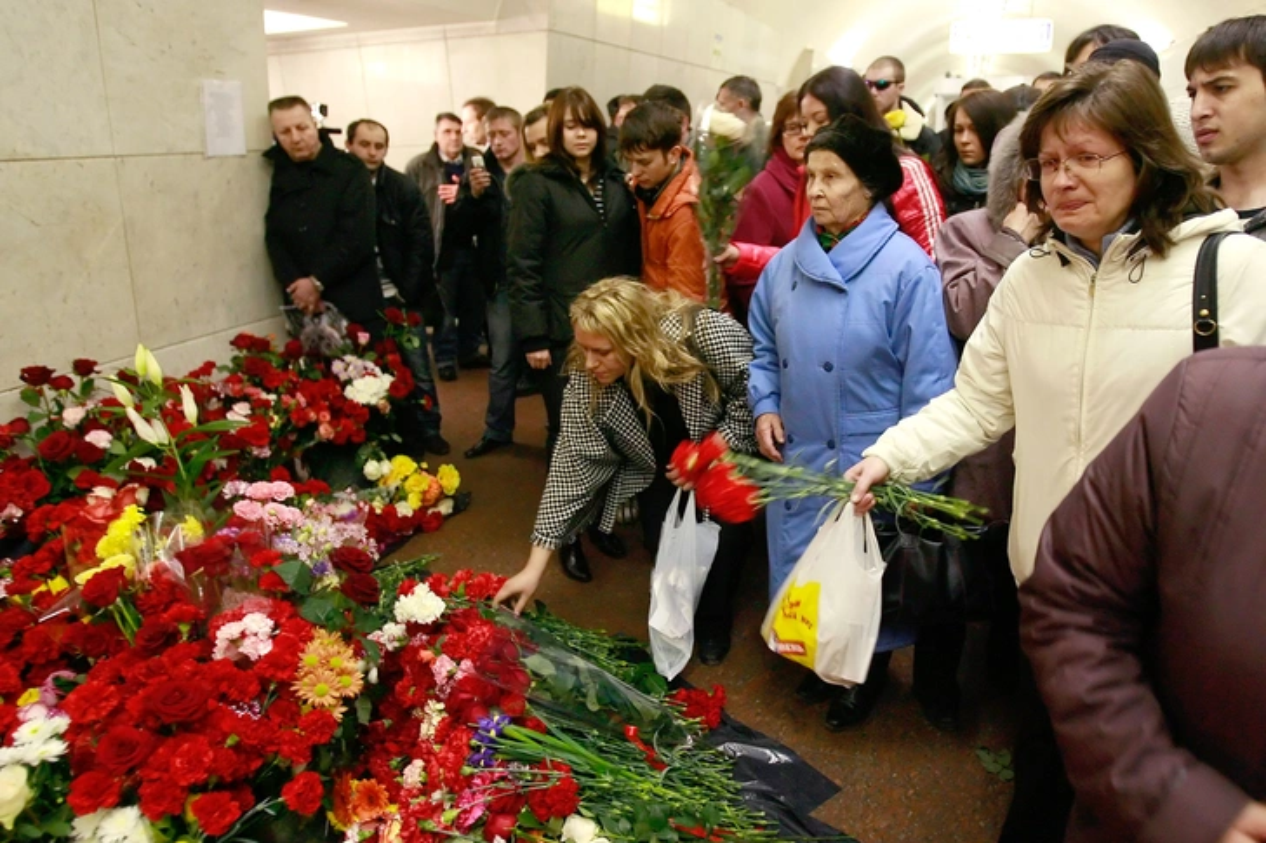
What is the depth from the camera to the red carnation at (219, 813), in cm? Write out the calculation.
Edges: (196, 823), (237, 797)
Real span across the view ≈ 8.4 cm
Span in pixels = √((237 − 196)² + (823 − 797)²) = 49 px
Focal length ≈ 880 px
Distance = focal length × real span / span in pixels = 880 × 8.4 / 49 = 150.9 cm
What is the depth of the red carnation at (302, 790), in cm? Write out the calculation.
Edges: (304, 770), (304, 816)
Real span across the view ≈ 8.3 cm
Span in pixels = 816 − 770 = 46 px
Distance = focal length × real span / span in pixels = 880 × 8.3 / 46 = 158.8 cm
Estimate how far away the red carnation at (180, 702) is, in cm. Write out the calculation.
Edges: (143, 703), (209, 700)
Real span across the view ≈ 12.0 cm
Span in pixels = √((209 − 143)² + (703 − 700)²) = 66 px
Distance = focal length × real span / span in pixels = 880 × 12.0 / 66 = 160.0 cm
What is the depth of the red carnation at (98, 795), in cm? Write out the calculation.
Edges: (69, 793), (121, 793)
Real span across the view ≈ 8.8 cm
Span in pixels = 121 − 69 = 52 px
Distance = focal length × real span / span in pixels = 880 × 8.8 / 52 = 148.9 cm
